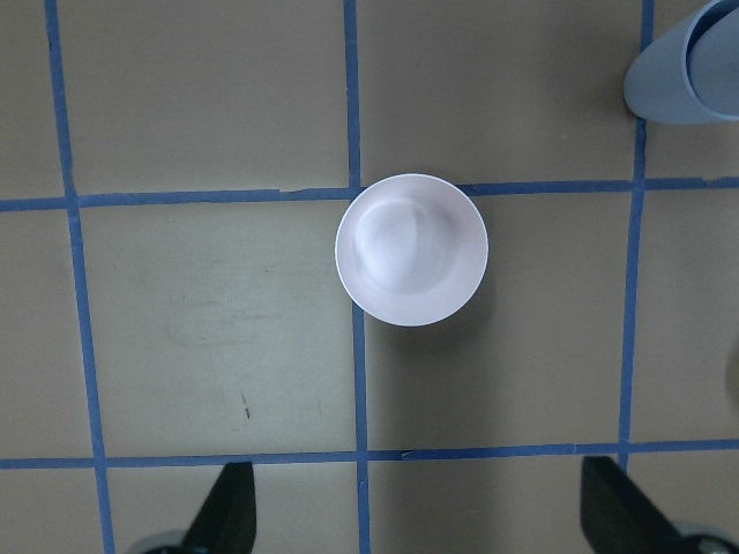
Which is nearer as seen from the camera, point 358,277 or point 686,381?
point 358,277

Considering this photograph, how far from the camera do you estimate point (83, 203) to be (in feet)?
1.482

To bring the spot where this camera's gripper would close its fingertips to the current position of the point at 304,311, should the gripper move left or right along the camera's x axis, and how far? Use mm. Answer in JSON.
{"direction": "left", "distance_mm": 72}

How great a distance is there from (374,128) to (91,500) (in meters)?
0.425

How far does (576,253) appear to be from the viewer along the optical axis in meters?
0.461

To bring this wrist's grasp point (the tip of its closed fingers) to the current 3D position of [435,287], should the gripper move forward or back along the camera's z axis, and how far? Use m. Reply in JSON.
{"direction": "forward", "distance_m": 0.295}

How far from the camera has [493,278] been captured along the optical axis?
1.524 ft

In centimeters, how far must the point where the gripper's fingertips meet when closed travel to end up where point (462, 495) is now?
37.3

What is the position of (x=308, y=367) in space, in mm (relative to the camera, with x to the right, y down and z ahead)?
(-57, 79, 476)

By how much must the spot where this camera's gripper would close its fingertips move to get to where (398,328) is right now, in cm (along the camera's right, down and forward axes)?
(1.1, -1.4, 31.0)

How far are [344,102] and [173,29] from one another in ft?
0.486

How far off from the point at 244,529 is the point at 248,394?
0.357m

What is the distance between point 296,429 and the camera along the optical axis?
486 mm

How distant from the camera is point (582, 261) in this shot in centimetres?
46.2

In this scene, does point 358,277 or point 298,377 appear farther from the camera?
point 298,377

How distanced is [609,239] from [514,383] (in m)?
0.150

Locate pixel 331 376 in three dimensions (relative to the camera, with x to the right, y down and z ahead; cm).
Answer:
(-3.6, 8.7, 47.8)

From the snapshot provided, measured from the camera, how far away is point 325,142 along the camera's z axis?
445mm

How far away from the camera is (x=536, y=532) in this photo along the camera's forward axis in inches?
19.82

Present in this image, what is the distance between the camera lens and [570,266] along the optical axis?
463 millimetres

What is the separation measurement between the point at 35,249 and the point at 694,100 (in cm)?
51.5

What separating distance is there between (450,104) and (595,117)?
12.0 cm

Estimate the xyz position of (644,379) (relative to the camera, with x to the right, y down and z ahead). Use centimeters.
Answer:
(24.4, 9.0, 48.0)

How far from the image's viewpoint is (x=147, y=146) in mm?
445

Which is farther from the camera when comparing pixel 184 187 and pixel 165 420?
pixel 165 420
